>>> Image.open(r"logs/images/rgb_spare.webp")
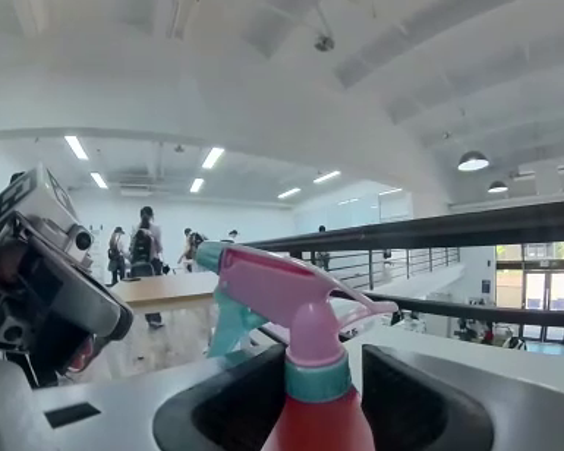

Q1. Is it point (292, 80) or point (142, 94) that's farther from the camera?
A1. Looks like point (292, 80).

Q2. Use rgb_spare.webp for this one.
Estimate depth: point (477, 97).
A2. 3.02 m.

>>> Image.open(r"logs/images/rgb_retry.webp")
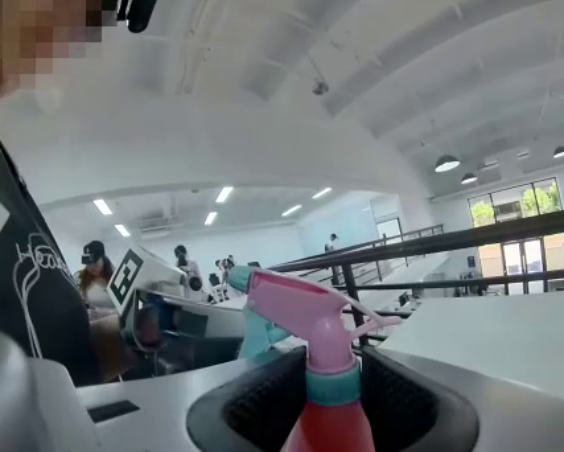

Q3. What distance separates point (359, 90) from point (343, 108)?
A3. Just about 0.54 m.

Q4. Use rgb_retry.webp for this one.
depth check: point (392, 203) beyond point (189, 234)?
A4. No.

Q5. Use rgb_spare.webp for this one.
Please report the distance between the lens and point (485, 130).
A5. 3.70 m from the camera.

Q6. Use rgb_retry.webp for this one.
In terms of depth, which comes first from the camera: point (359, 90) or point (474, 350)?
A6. The nearer one is point (474, 350).

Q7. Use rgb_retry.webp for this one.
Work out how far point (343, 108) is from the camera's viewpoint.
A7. 3.88 m.

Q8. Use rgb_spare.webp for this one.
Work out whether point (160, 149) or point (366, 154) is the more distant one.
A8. It would be point (160, 149).

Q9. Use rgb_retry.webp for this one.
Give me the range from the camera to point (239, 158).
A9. Maybe 3.15 m.

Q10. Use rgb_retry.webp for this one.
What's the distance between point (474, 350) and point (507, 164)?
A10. I'd say 7.46 m.

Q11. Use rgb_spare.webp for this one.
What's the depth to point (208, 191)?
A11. About 6.84 m from the camera.

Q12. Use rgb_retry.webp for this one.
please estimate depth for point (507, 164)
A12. That's 3.63 m.

